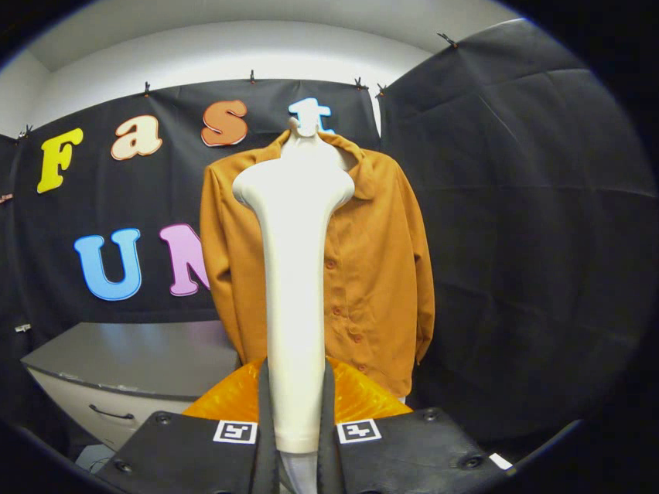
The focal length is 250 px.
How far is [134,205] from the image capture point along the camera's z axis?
2.438ft

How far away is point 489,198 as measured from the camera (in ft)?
2.185

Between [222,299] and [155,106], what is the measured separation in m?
1.016

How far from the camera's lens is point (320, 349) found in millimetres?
118

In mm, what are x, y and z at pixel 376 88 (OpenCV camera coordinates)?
(306, -1048, 1178)

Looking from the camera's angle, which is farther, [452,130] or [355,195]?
[452,130]

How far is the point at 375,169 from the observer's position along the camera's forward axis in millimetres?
496

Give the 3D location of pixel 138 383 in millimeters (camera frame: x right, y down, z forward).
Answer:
(-293, 251, 257)

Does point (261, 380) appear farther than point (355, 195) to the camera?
No

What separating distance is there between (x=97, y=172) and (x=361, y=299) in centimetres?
108.3

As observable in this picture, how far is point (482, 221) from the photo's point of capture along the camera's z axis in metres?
0.702

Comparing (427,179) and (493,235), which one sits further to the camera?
(427,179)

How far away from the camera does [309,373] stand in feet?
0.352

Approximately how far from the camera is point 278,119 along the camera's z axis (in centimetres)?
96.3

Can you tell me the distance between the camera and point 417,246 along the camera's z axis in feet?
1.701

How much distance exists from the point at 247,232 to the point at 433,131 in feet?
2.874

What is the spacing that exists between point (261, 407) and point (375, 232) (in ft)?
1.417

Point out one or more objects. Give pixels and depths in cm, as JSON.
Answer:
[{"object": "white garment steamer", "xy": [293, 270], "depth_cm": 12.7}, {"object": "orange-brown buttoned shirt", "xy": [375, 270], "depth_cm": 48.3}, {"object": "grey cabinet", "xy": [130, 368], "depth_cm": 29.2}]
